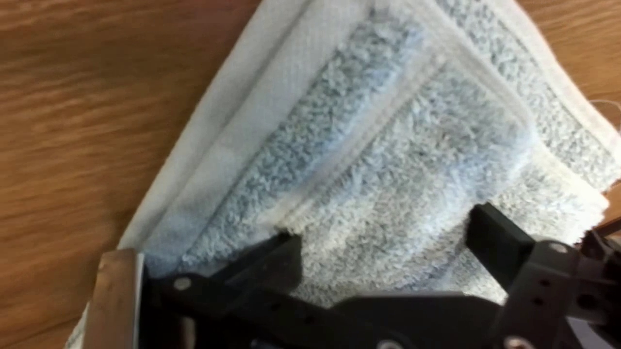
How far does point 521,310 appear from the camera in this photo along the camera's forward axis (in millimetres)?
79

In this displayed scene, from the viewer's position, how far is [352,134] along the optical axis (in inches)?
4.50

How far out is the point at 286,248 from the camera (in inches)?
4.75

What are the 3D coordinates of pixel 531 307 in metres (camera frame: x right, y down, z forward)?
(0.049, 0.029, 0.080)

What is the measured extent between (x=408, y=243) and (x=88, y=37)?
0.120m

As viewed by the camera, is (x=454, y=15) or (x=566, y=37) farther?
(x=566, y=37)

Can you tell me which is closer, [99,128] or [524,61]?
[99,128]

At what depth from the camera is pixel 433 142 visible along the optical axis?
0.123 m

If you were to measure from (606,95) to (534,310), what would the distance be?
12.6 cm

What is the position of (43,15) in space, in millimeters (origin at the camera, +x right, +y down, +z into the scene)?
(-62, -37, 82)

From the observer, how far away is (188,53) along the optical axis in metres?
0.095

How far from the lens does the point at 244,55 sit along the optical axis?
0.101 m

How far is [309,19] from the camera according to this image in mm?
99

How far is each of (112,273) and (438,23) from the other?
0.119 metres

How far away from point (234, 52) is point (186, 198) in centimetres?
4.7

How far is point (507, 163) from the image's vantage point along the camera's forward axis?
0.132m

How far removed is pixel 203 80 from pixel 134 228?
2.08 inches

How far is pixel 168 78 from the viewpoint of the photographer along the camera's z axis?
9.7 cm

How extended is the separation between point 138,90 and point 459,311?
0.327ft

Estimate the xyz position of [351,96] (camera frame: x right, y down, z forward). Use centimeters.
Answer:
(1.2, -2.4, 10.7)
